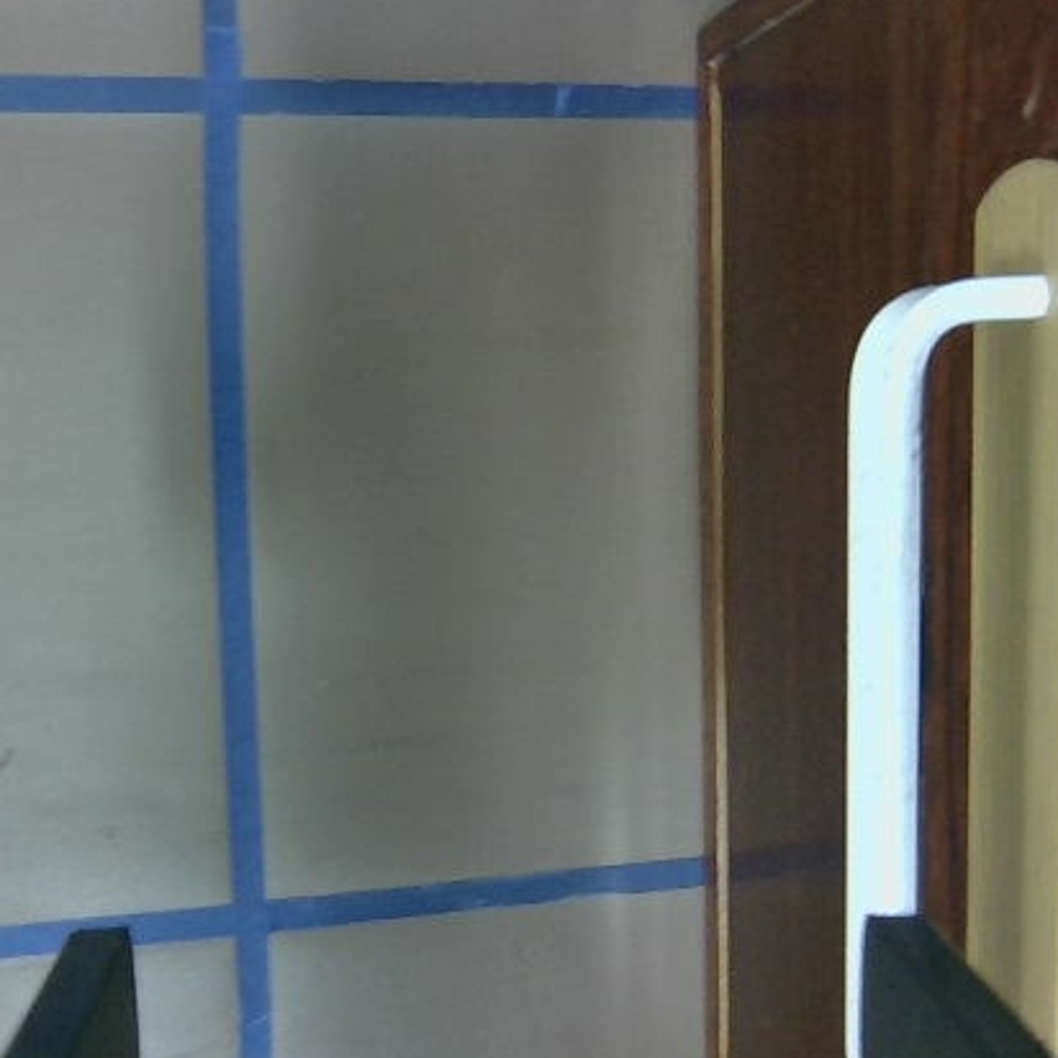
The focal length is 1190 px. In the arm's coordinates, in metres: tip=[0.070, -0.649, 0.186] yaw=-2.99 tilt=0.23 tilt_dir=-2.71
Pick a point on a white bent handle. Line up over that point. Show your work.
White bent handle: at (900, 337)
Going straight down, the gripper lands at: (299, 682)
Offset right in the picture ≈ 0.088 m
Offset up in the picture ≈ 0.085 m
Picture right, in the arm's axes = (cos(yaw), sin(yaw)) = (cos(-2.99), sin(-2.99)) = (-0.989, -0.151)
Picture up, in the arm's axes = (-sin(yaw), cos(yaw)) = (0.151, -0.989)
Move = offset right * picture right + offset up * picture up = 0.088 * (-0.989, -0.151) + 0.085 * (0.151, -0.989) = (-0.074, -0.097) m
New position = tip + move = (0.070, -0.649) + (-0.074, -0.097) = (-0.004, -0.746) m
Length of the move = sqrt((-0.074)^2 + (-0.097)^2) = 0.122 m
Lined up already (within 0.02 m)? 0.122 >= 0.02, so no
